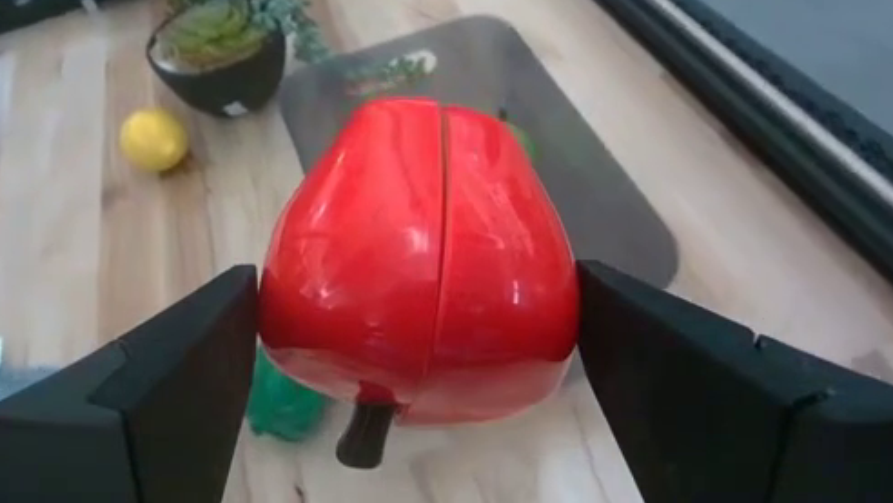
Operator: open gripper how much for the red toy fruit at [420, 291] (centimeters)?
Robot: 5.2 centimeters
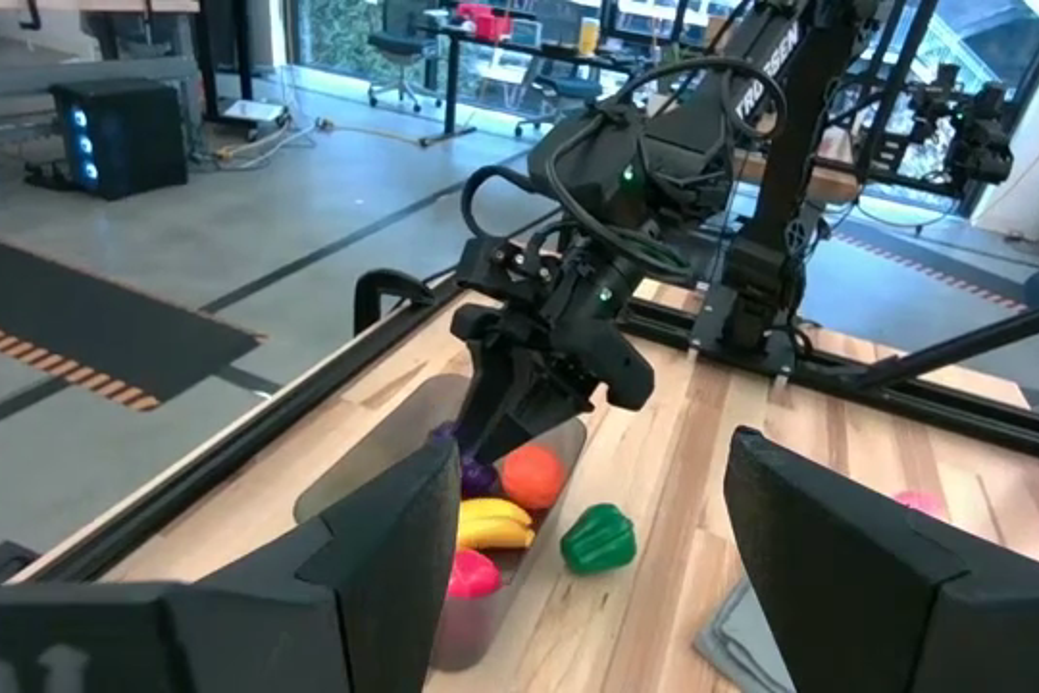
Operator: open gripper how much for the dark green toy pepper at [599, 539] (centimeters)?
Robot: 5.3 centimeters
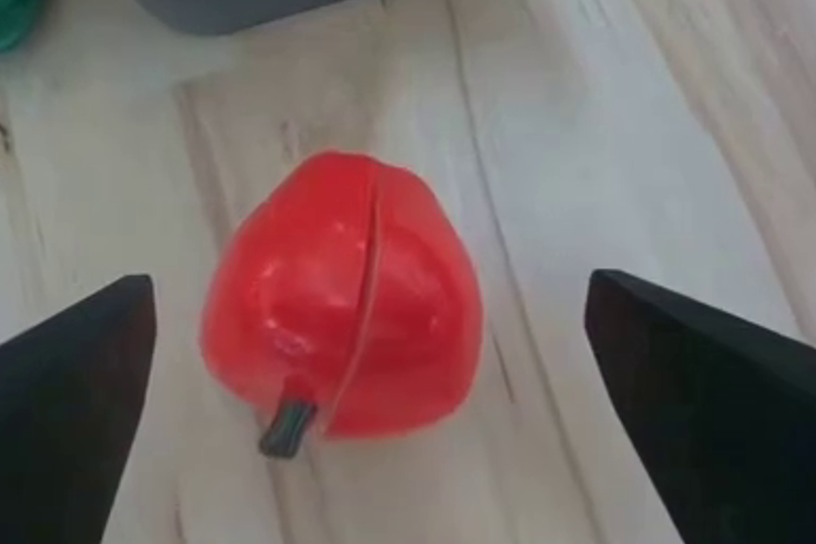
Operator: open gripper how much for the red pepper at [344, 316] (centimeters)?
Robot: 5.7 centimeters
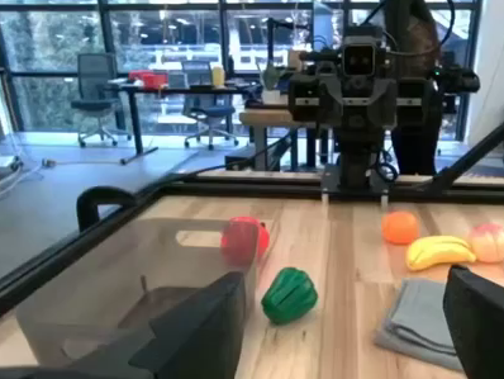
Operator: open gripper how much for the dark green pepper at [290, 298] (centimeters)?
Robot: 5.3 centimeters
